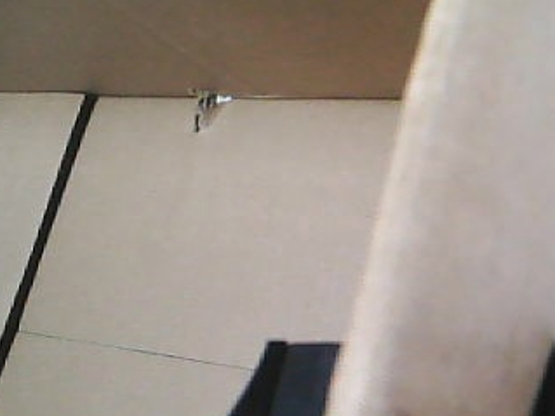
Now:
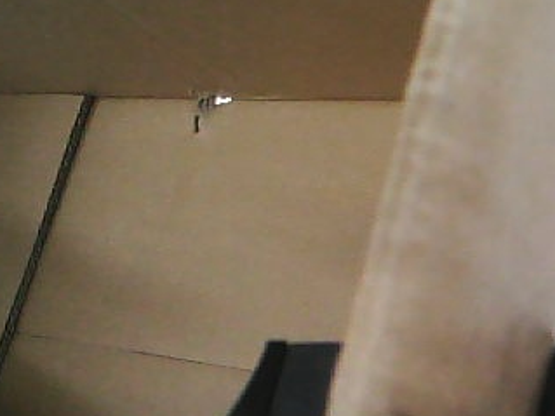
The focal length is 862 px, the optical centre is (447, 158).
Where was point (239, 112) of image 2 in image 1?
[239, 110]
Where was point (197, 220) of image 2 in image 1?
[201, 221]
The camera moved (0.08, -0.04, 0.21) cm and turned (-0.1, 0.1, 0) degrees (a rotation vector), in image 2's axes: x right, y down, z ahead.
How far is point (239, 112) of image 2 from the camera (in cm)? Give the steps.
Match in image 1: (239, 110)
Lens distortion: small
Corrected for the turn = (239, 110) rotated by (0.1, -0.1, 0) degrees = (237, 108)
Shift in y = 108 − 112 = -4 px, too small to triangulate
Estimated depth ≈ 39.5 cm
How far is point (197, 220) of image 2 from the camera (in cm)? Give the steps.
Match in image 1: (201, 221)
Lens distortion: small
Corrected for the turn = (201, 221) rotated by (0.1, -0.1, 0) degrees = (199, 220)
Shift in x = 199 − 197 = 2 px, too small to triangulate
Estimated depth ≈ 38.0 cm
